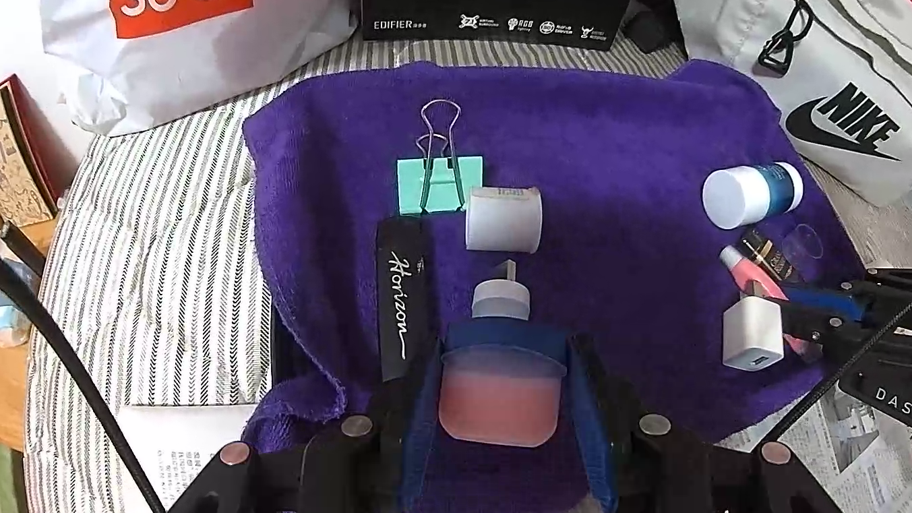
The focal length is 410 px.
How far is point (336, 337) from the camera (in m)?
0.144
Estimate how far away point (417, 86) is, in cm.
20.9
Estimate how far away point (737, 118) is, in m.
0.270
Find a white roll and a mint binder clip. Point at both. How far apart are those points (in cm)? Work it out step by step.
White roll: pixel (504, 220), depth ≈ 17.6 cm
Mint binder clip: pixel (440, 178), depth ≈ 19.4 cm
Offset in the image plane ≈ 3.7 cm
Depth offset = 19.4 - 17.6 = 1.8 cm
Total distance = √(offset in the image plane² + depth offset²) = √(3.7² + 1.8²) = 4.1 cm
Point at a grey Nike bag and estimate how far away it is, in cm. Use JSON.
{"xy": [828, 57], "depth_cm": 23.2}
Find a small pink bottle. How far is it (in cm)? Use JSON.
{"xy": [499, 398], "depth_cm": 10.5}
